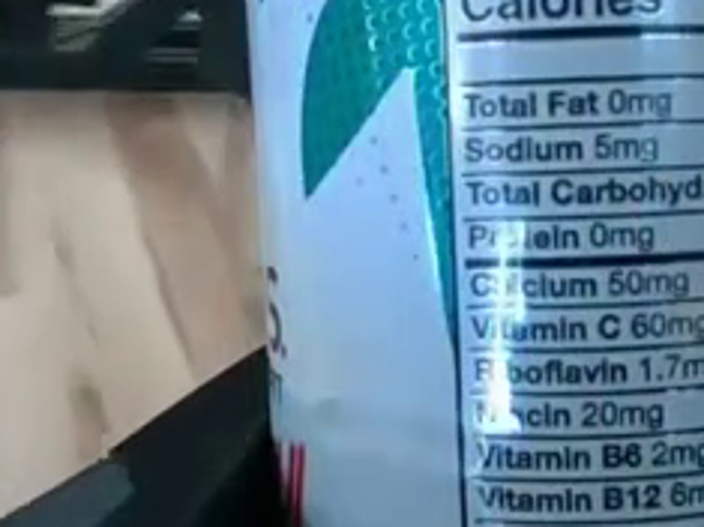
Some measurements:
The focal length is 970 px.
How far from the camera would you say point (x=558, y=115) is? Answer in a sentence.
It's about 2.7 inches away.
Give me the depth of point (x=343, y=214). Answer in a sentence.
The camera is 3.0 inches from point (x=343, y=214).
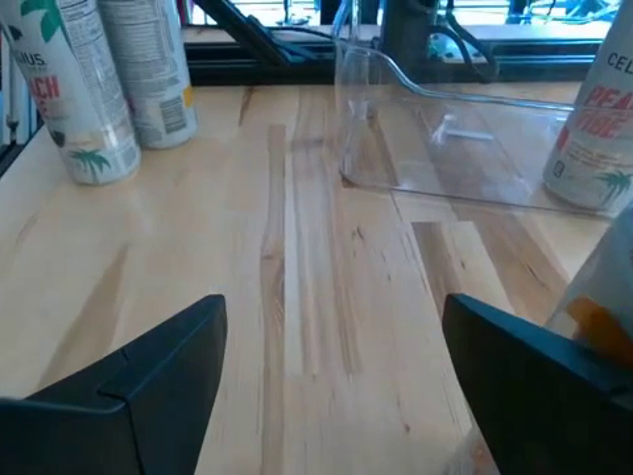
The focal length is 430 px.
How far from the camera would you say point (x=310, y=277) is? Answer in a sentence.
It's about 10.4 inches away.
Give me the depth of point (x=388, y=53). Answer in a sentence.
The camera is 17.4 inches from point (x=388, y=53).
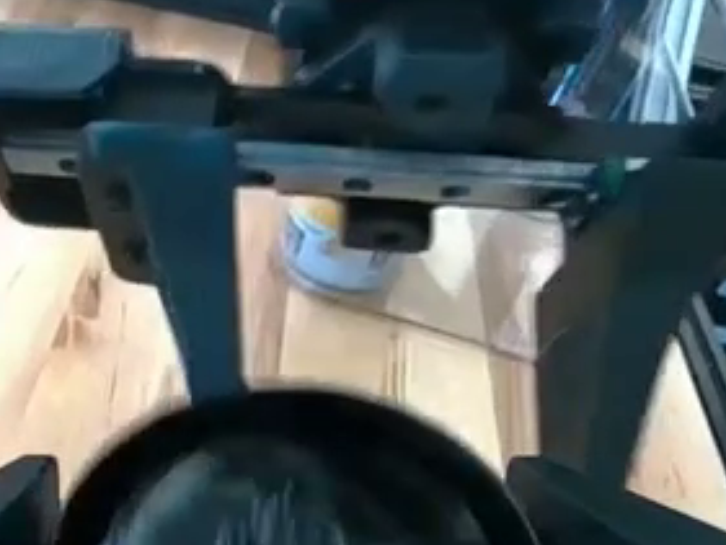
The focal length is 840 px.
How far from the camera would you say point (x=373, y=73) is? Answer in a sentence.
It's about 6.5 inches away.
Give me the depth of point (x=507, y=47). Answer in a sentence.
The camera is 6.5 inches from point (x=507, y=47).
